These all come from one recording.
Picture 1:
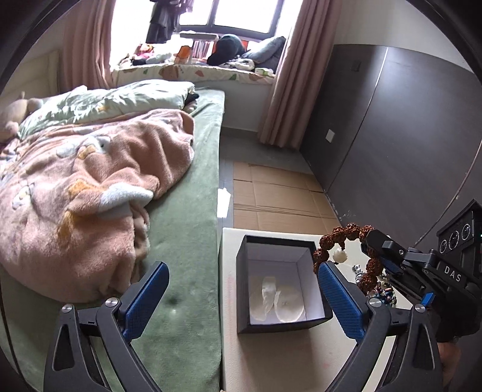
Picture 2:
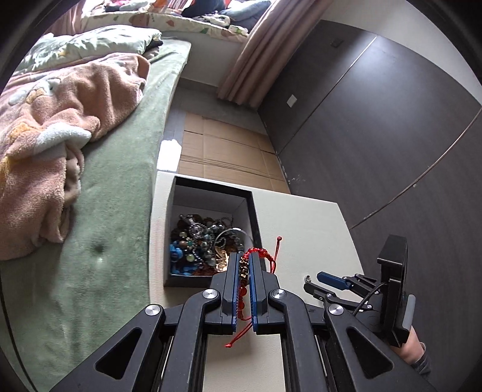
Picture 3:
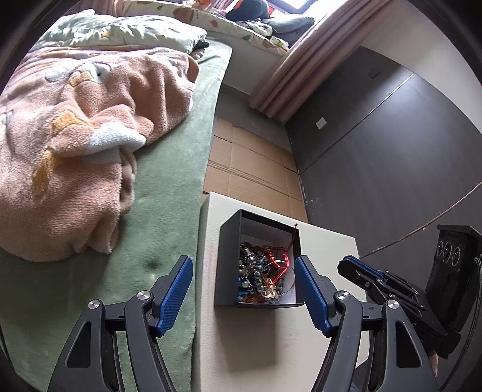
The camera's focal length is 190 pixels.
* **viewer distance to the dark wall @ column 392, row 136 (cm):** 68.9
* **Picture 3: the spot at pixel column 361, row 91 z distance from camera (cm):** 89.1
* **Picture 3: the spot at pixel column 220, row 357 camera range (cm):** 17.7
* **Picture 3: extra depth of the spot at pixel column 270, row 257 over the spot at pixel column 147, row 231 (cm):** 3.9
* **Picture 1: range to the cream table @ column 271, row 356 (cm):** 17.6
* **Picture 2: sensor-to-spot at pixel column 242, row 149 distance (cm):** 119.2
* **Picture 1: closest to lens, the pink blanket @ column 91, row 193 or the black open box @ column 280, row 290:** pink blanket
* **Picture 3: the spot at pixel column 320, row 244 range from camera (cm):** 38.2
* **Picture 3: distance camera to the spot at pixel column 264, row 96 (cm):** 134.4
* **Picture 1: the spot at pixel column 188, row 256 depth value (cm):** 25.9
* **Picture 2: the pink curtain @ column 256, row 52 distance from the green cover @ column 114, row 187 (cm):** 147.6
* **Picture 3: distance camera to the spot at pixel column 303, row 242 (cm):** 35.8
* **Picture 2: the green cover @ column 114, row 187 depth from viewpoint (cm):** 21.5
